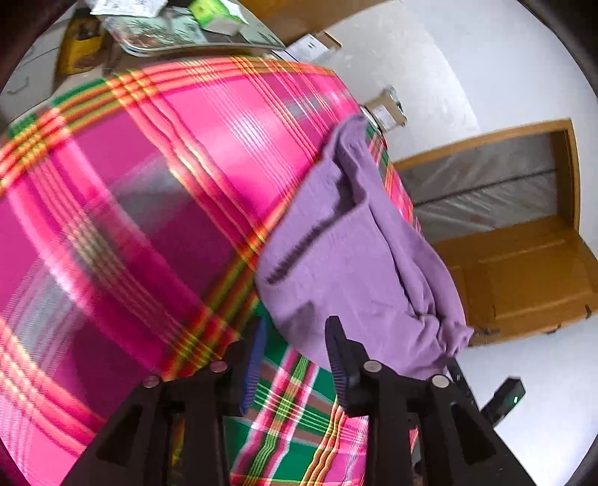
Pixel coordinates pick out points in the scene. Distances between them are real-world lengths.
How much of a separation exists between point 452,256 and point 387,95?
1.235 metres

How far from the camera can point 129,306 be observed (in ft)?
0.265

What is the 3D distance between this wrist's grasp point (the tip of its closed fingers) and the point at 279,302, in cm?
1.8

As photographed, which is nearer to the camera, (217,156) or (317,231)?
(217,156)

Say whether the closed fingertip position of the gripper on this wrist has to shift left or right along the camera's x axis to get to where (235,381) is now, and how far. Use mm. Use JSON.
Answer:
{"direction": "left", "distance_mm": 21}

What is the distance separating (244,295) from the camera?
0.432 ft

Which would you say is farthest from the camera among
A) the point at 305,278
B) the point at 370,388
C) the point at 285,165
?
the point at 285,165

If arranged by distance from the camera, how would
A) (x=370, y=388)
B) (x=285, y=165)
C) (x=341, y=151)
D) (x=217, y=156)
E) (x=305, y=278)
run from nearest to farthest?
(x=370, y=388), (x=217, y=156), (x=305, y=278), (x=285, y=165), (x=341, y=151)

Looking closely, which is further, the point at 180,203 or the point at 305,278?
the point at 305,278

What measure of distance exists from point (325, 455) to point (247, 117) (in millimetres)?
301

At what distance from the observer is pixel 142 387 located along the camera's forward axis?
5.9 centimetres

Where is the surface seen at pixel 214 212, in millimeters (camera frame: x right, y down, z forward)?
(-48, -29, 126)

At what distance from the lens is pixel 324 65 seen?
971 mm

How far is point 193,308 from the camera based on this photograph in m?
0.106

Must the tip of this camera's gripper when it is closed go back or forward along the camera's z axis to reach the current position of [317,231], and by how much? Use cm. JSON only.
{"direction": "forward", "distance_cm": 5.6}

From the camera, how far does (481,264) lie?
119.6cm

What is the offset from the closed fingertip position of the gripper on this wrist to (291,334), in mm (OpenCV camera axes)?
(-3, 13, 14)

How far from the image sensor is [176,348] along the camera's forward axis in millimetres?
94

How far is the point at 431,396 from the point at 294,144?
222 mm

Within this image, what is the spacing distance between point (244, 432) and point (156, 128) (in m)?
0.187

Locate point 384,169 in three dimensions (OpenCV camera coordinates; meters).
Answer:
(0.197, -0.206, 0.456)

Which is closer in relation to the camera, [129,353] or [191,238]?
[129,353]

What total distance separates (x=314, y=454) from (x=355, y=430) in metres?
0.071

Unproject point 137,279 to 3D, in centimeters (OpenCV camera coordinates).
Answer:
(-7.3, 0.8, 8.6)

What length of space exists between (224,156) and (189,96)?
0.057 metres

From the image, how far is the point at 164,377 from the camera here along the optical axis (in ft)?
0.277

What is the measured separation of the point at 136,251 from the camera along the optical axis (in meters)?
0.088
